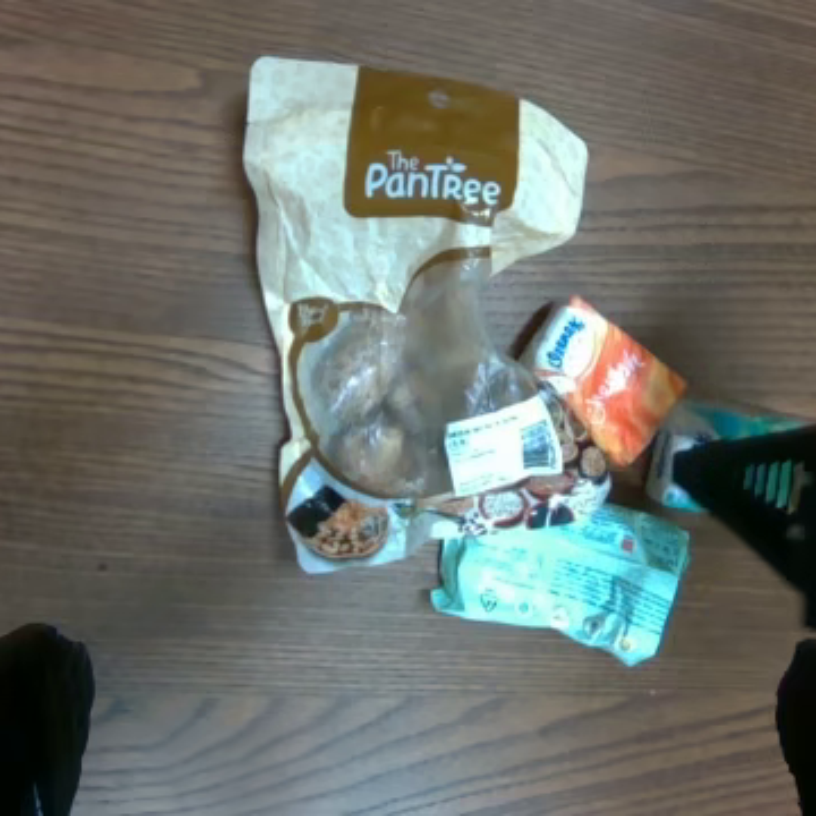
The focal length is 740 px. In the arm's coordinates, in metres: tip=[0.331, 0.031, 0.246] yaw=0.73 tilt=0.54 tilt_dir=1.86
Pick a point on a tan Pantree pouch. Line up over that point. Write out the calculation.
Tan Pantree pouch: at (415, 173)
Where the gripper would land: (289, 500)
Error right in the image ≈ 0.043 m
Error up in the image ≈ 0.131 m
Image right, in the arm's axes = (cos(yaw), sin(yaw)) = (cos(0.73), sin(0.73)) = (0.745, 0.667)
Image up, in the arm's axes = (-sin(yaw), cos(yaw)) = (-0.667, 0.745)
Move = error right × image right + error up × image up = 0.043 × (0.745, 0.667) + 0.131 × (-0.667, 0.745) = (-0.055, 0.126) m
Goal = tip + move = (0.331, 0.031) + (-0.055, 0.126) = (0.276, 0.157) m
Length of the move = √((-0.055)² + 0.126²) = 0.137 m
Already lined up (within 0.02 m)? 0.137 ≥ 0.02, so no
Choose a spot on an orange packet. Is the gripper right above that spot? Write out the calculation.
Orange packet: at (617, 386)
Where the gripper would land: (289, 500)
Error right in the image ≈ 0.151 m
Error up in the image ≈ 0.052 m
Image right, in the arm's axes = (cos(yaw), sin(yaw)) = (cos(0.73), sin(0.73)) = (0.745, 0.667)
Image up, in the arm's axes = (-sin(yaw), cos(yaw)) = (-0.667, 0.745)
Move = error right × image right + error up × image up = 0.151 × (0.745, 0.667) + 0.052 × (-0.667, 0.745) = (0.078, 0.139) m
Goal = tip + move = (0.331, 0.031) + (0.078, 0.139) = (0.409, 0.170) m
Length of the move = √(0.078² + 0.139²) = 0.159 m
Lined up (within 0.02 m)? 0.159 ≥ 0.02, so no
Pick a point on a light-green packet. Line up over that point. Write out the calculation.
Light-green packet: at (583, 579)
Where the gripper would land: (289, 500)
Error right in the image ≈ 0.135 m
Error up in the image ≈ -0.038 m
Image right, in the arm's axes = (cos(yaw), sin(yaw)) = (cos(0.73), sin(0.73)) = (0.745, 0.667)
Image up, in the arm's axes = (-sin(yaw), cos(yaw)) = (-0.667, 0.745)
Move = error right × image right + error up × image up = 0.135 × (0.745, 0.667) + (-0.038) × (-0.667, 0.745) = (0.126, 0.062) m
Goal = tip + move = (0.331, 0.031) + (0.126, 0.062) = (0.457, 0.093) m
Length of the move = √(0.126² + 0.062²) = 0.140 m
Already lined up (within 0.02 m)? 0.140 ≥ 0.02, so no
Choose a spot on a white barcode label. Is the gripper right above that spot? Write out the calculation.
White barcode label: at (502, 445)
Where the gripper would land: (289, 500)
Error right in the image ≈ 0.084 m
Error up in the image ≈ 0.025 m
Image right, in the arm's axes = (cos(yaw), sin(yaw)) = (cos(0.73), sin(0.73)) = (0.745, 0.667)
Image up, in the arm's axes = (-sin(yaw), cos(yaw)) = (-0.667, 0.745)
Move = error right × image right + error up × image up = 0.084 × (0.745, 0.667) + 0.025 × (-0.667, 0.745) = (0.046, 0.075) m
Goal = tip + move = (0.331, 0.031) + (0.046, 0.075) = (0.377, 0.106) m
Length of the move = √(0.046² + 0.075²) = 0.088 m
Lined up (within 0.02 m)? 0.088 ≥ 0.02, so no
